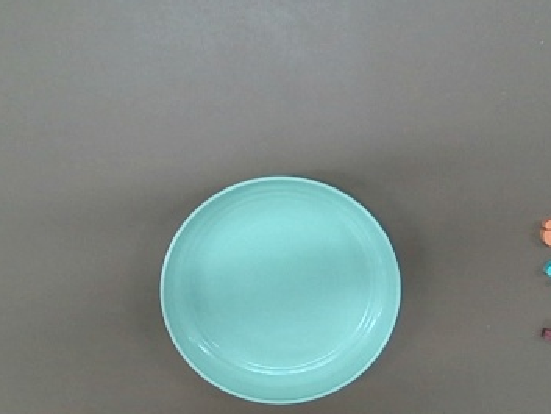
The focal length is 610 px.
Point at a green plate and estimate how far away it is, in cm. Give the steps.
Pixel: (281, 285)
Edges: (161, 289), (400, 289)
Size in the image = 400 - 161 = 239 px
Physical size ~ 19.8 cm
Depth = focal length * physical size / size in the image = 610 * 19.8 / 239 = 50.5 cm
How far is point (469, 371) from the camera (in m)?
0.542
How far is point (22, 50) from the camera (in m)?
0.482
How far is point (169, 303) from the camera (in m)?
0.502
